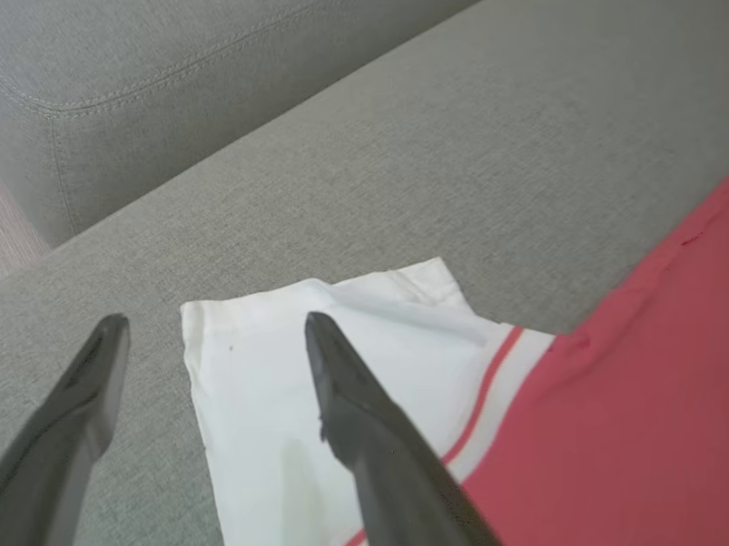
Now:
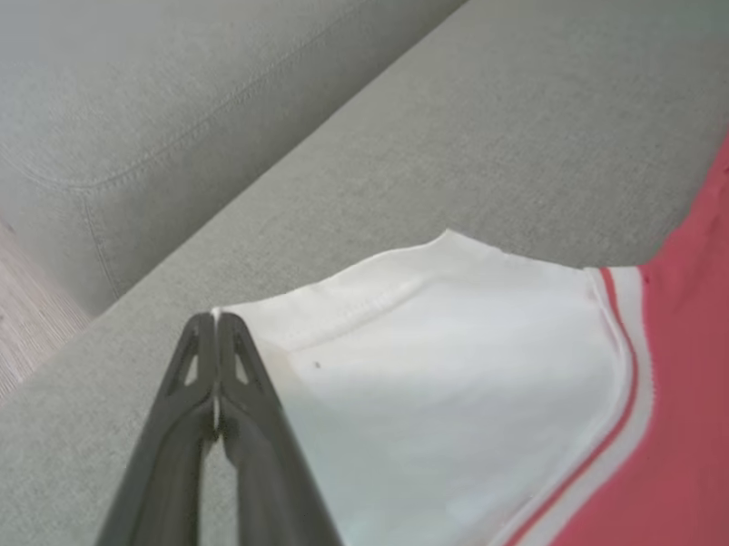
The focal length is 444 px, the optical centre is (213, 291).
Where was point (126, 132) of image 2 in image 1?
[109, 58]
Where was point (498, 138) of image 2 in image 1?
[483, 153]
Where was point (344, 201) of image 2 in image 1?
[314, 186]
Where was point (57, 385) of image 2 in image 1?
out of view
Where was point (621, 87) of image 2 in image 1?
[616, 126]
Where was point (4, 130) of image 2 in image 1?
out of view
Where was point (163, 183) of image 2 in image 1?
[140, 122]
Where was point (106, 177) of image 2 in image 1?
[80, 103]
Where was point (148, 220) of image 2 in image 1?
[118, 159]
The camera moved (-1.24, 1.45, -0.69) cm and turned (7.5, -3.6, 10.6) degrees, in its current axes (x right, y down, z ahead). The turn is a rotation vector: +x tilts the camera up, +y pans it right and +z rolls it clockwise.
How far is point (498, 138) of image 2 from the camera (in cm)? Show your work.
Match in image 1: (483, 153)
Lens distortion: small
With the camera's turn undone = (483, 153) rotated by (-7.5, 3.6, -10.6) degrees = (486, 161)
Parallax in y = 161 − 138 = 23 px
Pixels from centre = 161 − 291 = -130 px
Depth = (focal length × move down − pixels from centre × move ahead) ÷ parallax = (444 × 1.45 − (-130) × (-0.69)) ÷ 23 = (643.8 − 89.7) ÷ 23 = 554.1 ÷ 23 = 24.1 cm
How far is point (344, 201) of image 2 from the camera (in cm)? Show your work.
Match in image 1: (314, 186)
Lens distortion: small
With the camera's turn undone = (314, 186) rotated by (-7.5, 3.6, -10.6) degrees = (325, 225)
Parallax in y = 225 − 201 = 24 px
Pixels from centre = 225 − 291 = -66 px
Depth = (focal length × move down − pixels from centre × move ahead) ÷ parallax = (444 × 1.45 − (-66) × (-0.69)) ÷ 24 = (643.8 − 45.54) ÷ 24 = 598.26 ÷ 24 = 24.9 cm
